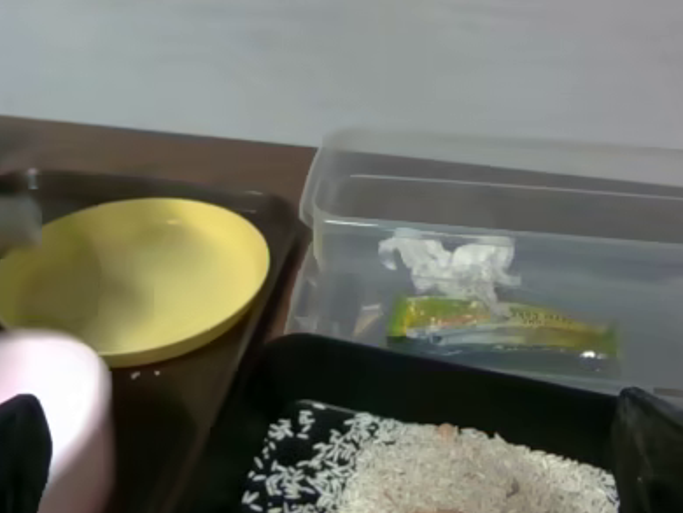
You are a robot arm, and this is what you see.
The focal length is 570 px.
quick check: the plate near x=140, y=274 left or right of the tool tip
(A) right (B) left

B

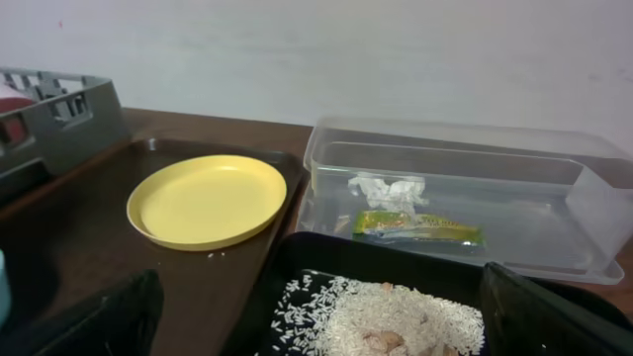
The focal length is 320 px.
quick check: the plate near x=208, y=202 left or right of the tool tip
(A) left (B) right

A

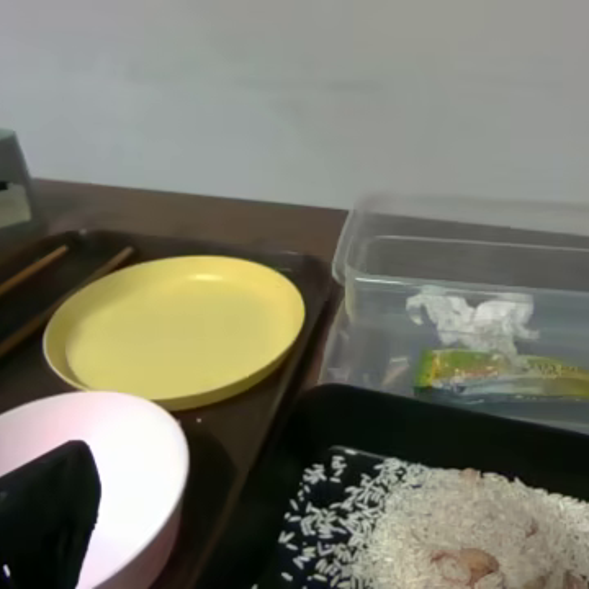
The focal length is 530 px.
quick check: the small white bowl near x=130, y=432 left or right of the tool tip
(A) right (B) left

B

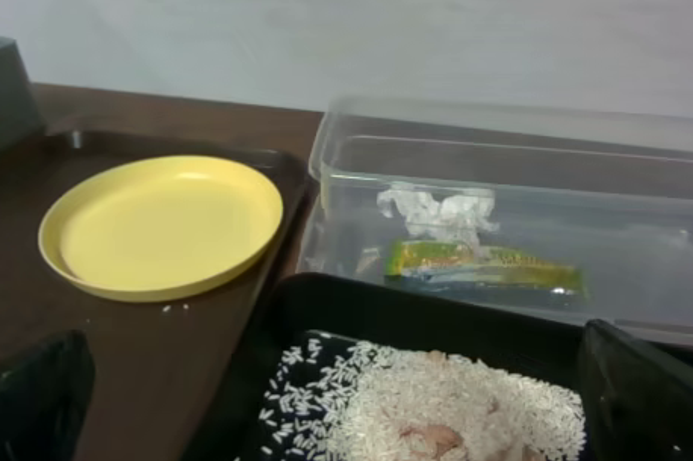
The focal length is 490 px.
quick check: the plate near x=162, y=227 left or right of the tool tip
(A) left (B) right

A

